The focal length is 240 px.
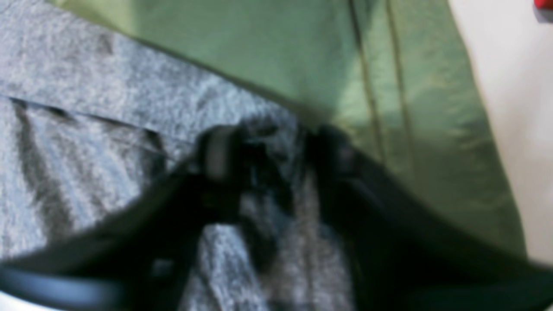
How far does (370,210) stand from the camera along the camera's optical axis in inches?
2.70

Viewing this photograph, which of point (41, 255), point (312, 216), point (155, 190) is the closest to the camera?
point (41, 255)

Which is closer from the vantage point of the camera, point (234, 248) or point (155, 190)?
point (155, 190)

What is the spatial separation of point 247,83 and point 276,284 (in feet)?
0.308

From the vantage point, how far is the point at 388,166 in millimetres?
105

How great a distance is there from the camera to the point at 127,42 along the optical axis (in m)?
0.128

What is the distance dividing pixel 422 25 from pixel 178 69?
12.0 cm

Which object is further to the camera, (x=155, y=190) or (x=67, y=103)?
(x=67, y=103)

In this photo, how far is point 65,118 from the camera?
0.409 ft

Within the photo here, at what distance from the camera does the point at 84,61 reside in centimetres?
12.6

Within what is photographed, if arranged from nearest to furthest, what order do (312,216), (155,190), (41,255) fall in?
(41,255) → (155,190) → (312,216)

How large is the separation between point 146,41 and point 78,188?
85 millimetres

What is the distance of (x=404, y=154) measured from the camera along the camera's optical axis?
0.105 metres

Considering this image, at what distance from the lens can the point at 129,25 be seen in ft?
0.444

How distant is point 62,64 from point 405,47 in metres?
0.178

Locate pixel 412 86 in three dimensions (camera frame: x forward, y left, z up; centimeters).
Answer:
(10.8, -6.2, 3.2)

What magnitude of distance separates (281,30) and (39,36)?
140mm

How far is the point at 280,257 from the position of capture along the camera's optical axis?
0.322 feet

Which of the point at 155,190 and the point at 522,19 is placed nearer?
the point at 155,190

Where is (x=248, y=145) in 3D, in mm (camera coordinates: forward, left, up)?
(102, 12, 4)

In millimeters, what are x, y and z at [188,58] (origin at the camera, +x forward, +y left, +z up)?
(126, 48, 52)

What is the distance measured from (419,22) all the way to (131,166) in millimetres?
153

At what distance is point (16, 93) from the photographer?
0.130 metres
